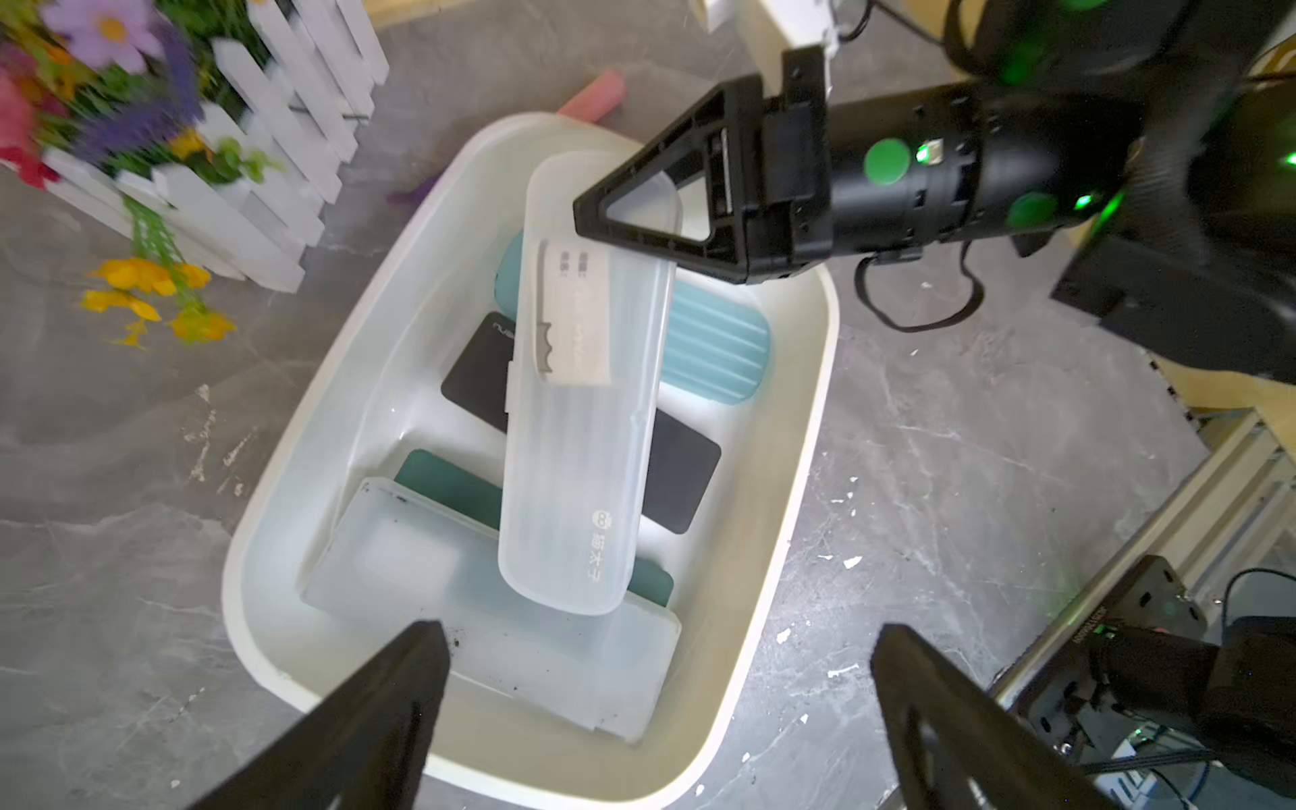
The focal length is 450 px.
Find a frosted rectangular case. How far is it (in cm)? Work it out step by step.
Pixel: (596, 291)
Endpoints: (509, 374), (656, 389)
Size in pixels = √((656 − 509)² + (389 − 374)²) = 148 px
Actual size ≈ 7.1 cm
Depth = focal length × actual size ÷ size in pixels = 450 × 7.1 ÷ 148 = 21.6 cm
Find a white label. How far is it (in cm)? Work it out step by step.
Pixel: (569, 262)
Endpoints: (536, 313), (609, 313)
Size in pixels = 609 − 536 = 73 px
Actual size ≈ 3.4 cm
Depth = focal length × actual size ÷ size in pixels = 450 × 3.4 ÷ 73 = 21.0 cm
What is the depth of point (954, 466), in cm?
39.7
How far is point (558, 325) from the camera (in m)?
0.21
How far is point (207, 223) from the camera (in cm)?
24.9
